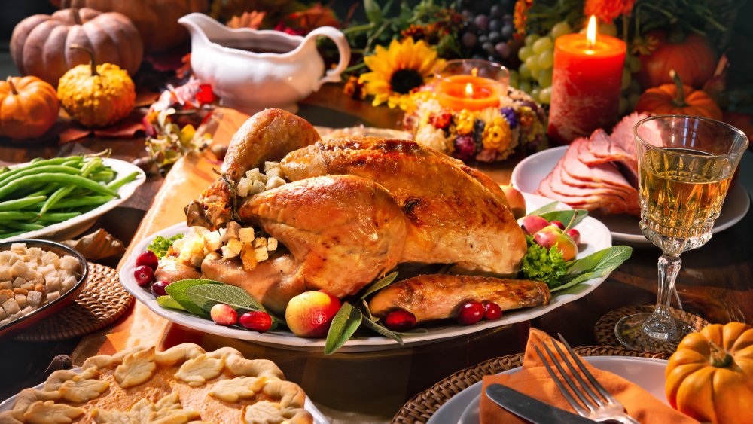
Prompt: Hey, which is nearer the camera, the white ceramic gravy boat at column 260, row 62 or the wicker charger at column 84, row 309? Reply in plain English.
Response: Of the white ceramic gravy boat at column 260, row 62 and the wicker charger at column 84, row 309, the lower depth value goes to the wicker charger.

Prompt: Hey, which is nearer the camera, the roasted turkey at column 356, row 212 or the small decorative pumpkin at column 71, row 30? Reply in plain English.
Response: Of the roasted turkey at column 356, row 212 and the small decorative pumpkin at column 71, row 30, the lower depth value goes to the roasted turkey.

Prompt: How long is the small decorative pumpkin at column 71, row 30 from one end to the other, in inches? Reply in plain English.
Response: In real life, the small decorative pumpkin at column 71, row 30 is about 6.9in long.

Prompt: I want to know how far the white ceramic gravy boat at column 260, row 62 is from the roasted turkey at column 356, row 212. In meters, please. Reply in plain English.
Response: The vector from the white ceramic gravy boat at column 260, row 62 to the roasted turkey at column 356, row 212 has a length of 0.548m.

